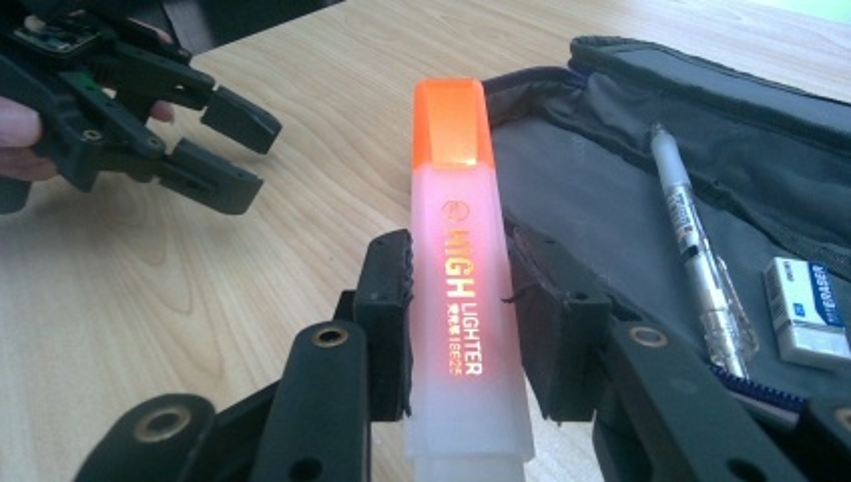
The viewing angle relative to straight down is 41 degrees.
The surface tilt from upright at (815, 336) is 86 degrees.
